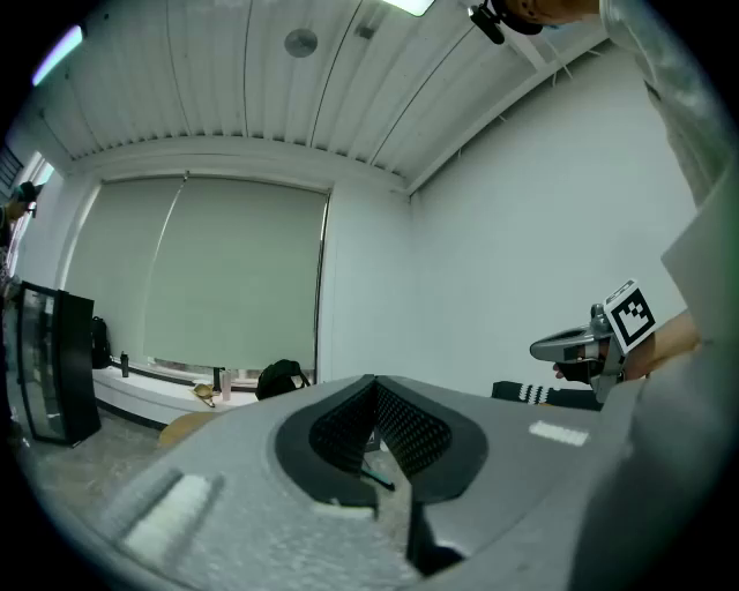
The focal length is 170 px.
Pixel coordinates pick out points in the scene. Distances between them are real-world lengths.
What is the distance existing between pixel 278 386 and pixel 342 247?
129.5 cm

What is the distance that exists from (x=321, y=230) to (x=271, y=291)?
80.4 cm

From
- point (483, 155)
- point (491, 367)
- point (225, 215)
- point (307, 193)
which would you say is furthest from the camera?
point (307, 193)

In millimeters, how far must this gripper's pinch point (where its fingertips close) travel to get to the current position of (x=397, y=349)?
1646

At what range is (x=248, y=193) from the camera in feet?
4.801

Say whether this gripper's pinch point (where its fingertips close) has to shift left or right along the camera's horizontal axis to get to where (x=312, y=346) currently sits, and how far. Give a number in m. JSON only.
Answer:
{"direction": "left", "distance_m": 0.563}

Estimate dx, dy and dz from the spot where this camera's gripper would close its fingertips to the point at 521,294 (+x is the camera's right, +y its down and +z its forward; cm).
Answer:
(100.8, -3.5, 87.1)

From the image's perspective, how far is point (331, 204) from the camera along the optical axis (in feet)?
5.348

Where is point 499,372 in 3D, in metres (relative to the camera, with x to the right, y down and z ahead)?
(0.920, 0.582, 1.038)

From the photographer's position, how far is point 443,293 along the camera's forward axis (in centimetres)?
158.4

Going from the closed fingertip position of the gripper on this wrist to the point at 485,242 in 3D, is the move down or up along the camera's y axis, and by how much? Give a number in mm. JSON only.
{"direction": "up", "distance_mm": 454}

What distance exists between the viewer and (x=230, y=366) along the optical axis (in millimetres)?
1194

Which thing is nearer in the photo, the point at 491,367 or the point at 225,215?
the point at 491,367

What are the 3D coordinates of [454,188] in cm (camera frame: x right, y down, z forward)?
(83.2, -105.4, 152.9)

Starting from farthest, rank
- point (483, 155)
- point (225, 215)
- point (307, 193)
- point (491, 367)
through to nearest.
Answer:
point (307, 193), point (225, 215), point (483, 155), point (491, 367)

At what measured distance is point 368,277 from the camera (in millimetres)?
1662

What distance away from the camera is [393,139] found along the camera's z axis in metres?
1.464

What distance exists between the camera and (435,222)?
1737 millimetres

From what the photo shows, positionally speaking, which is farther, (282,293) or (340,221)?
(340,221)

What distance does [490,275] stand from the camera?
120.0cm

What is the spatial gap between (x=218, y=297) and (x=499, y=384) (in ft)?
7.567

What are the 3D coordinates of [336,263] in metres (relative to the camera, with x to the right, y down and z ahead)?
(-0.323, -0.259, 1.550)

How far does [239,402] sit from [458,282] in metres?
2.106

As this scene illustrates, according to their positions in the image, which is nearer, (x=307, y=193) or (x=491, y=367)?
(x=491, y=367)

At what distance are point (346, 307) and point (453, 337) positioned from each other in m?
0.980

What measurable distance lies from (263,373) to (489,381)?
1732 mm

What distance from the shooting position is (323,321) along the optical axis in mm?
1416
